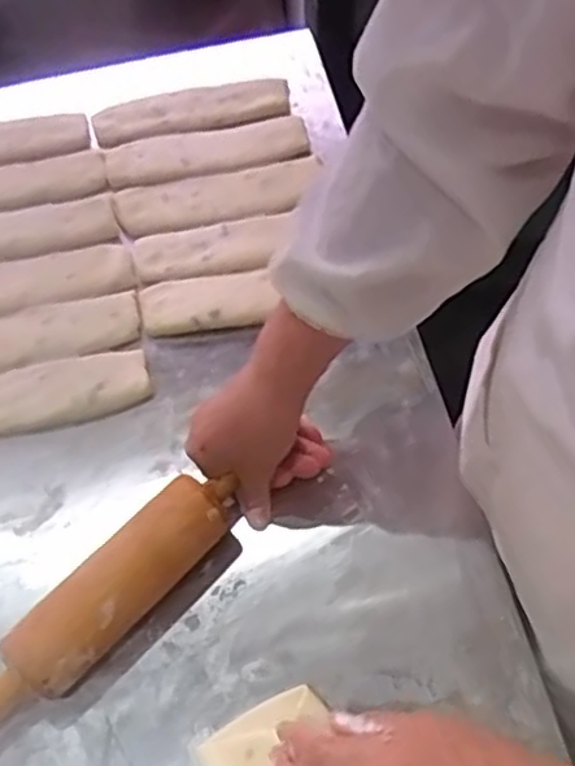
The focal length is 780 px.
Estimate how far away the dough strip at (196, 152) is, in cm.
71.0
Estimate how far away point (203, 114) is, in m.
0.719
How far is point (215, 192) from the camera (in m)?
0.684
